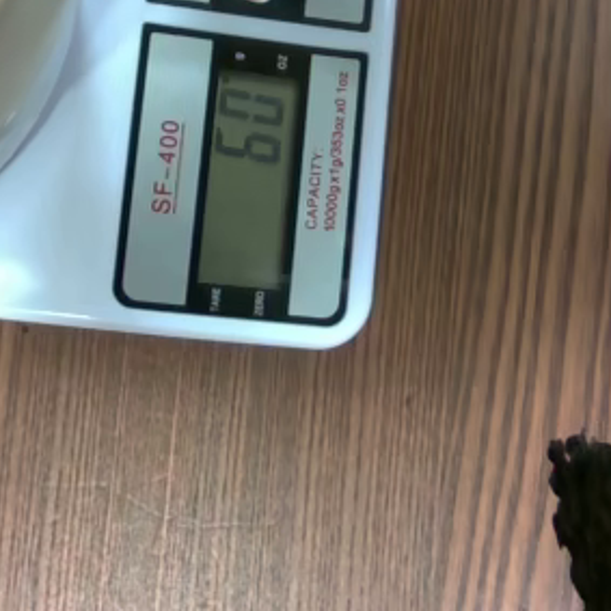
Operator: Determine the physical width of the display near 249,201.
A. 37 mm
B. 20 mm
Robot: B.
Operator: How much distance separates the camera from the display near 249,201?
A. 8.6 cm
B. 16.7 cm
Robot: B.
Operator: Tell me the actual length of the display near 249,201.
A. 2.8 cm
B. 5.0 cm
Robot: B.
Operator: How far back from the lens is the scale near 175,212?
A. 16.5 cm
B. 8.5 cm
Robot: A.
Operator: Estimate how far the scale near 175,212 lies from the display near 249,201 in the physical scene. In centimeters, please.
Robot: 1.7 cm.
